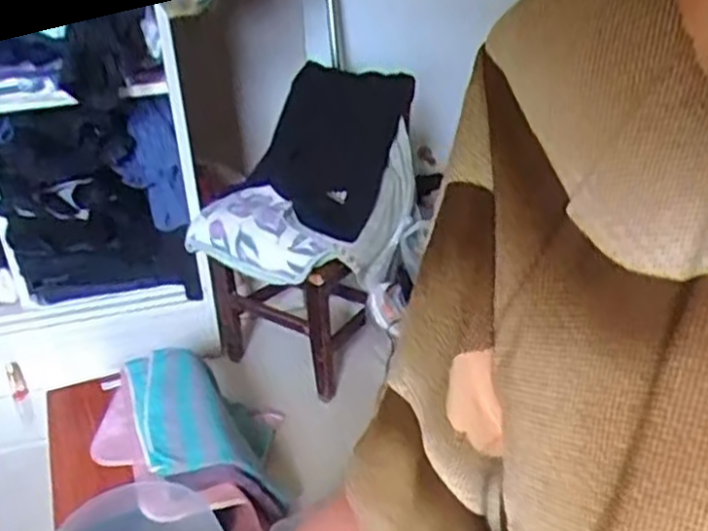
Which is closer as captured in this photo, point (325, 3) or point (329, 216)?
point (329, 216)

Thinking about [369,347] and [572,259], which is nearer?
[572,259]

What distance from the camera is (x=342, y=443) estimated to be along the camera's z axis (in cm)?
169.4

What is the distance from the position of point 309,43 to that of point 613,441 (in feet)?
6.718

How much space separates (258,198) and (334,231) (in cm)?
25.4

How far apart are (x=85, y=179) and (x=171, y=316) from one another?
39.5 cm

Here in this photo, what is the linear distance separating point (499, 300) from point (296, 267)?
127.1 centimetres

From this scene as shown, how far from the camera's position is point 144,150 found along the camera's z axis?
172.9 centimetres

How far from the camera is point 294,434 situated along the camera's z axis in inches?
63.26

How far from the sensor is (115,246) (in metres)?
1.822

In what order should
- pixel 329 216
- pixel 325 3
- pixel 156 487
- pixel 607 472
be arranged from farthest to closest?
1. pixel 325 3
2. pixel 329 216
3. pixel 156 487
4. pixel 607 472

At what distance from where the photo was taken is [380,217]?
1.624 meters

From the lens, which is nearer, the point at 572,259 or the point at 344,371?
the point at 572,259

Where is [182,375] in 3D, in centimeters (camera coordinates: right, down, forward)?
(-32.3, 20.8, 141.9)

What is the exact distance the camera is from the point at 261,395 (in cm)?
167.2

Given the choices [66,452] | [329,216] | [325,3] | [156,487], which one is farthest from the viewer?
[325,3]

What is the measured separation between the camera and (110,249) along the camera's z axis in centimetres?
182.0

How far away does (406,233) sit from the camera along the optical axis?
64.52 inches

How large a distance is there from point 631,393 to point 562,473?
0.029 meters

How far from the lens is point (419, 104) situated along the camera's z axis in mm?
2320

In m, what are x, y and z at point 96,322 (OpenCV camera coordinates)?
(-0.616, 0.136, 1.806)

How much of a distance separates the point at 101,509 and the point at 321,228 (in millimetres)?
710

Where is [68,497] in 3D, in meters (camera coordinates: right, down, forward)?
(-0.534, 0.434, 1.411)
